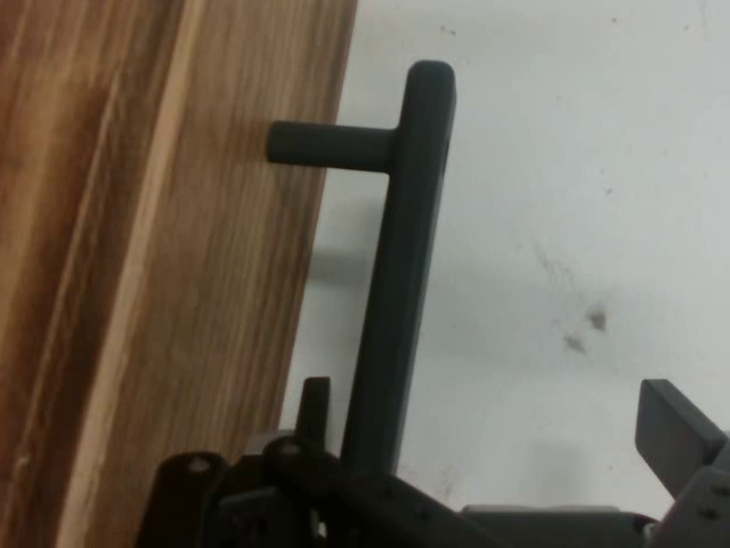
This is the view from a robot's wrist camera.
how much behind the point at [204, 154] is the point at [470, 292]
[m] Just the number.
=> 0.085
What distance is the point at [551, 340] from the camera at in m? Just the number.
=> 0.253
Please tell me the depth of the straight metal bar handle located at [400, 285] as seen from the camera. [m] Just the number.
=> 0.194
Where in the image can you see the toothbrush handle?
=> Not in this picture
